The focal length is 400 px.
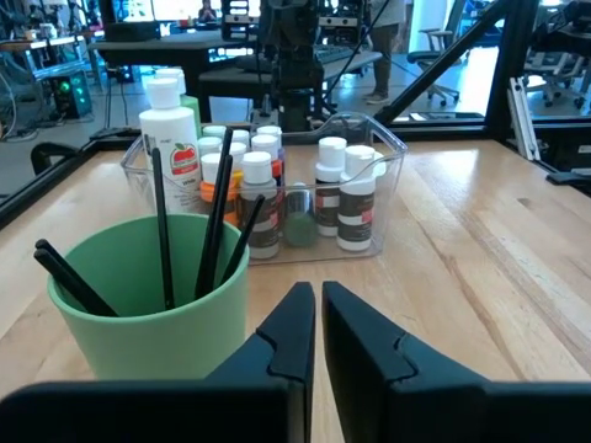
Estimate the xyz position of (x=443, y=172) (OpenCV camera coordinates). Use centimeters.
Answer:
(22.0, -7.2, 60.5)

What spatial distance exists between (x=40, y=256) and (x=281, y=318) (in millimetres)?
134

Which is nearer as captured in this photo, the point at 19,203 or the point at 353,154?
the point at 353,154

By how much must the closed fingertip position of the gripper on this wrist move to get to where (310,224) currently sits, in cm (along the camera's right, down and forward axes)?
(1.0, -1.7, 28.0)

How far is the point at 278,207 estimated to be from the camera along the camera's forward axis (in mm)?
374

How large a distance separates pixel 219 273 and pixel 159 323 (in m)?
0.062

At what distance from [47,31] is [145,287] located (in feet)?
17.273

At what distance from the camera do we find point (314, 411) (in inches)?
9.96

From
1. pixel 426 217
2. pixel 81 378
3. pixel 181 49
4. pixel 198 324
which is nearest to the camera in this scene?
pixel 198 324

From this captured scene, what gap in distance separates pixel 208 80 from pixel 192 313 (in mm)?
1065

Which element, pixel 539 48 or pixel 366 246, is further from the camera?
pixel 539 48

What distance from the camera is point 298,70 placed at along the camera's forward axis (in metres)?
0.662

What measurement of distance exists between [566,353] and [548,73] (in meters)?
5.170

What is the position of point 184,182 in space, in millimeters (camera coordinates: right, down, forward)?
(-107, -37, 379)

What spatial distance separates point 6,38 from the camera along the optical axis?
149.77 inches

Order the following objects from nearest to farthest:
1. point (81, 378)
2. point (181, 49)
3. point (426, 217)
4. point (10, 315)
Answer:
point (81, 378) → point (10, 315) → point (426, 217) → point (181, 49)

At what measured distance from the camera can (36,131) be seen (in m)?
4.003

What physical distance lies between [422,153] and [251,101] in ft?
1.939

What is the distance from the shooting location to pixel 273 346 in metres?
0.068

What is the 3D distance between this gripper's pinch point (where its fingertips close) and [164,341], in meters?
0.083

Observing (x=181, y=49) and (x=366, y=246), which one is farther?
(x=181, y=49)

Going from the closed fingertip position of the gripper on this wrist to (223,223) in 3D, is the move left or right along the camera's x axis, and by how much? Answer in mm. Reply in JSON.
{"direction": "left", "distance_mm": 43}

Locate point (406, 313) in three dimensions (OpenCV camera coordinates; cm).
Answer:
(9.2, 7.6, 33.4)

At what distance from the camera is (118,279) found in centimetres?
21.0

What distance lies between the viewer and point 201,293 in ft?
0.683

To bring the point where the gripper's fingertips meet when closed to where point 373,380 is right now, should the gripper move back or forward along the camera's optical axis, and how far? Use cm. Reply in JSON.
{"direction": "back", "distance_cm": 4.5}

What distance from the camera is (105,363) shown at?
0.164m
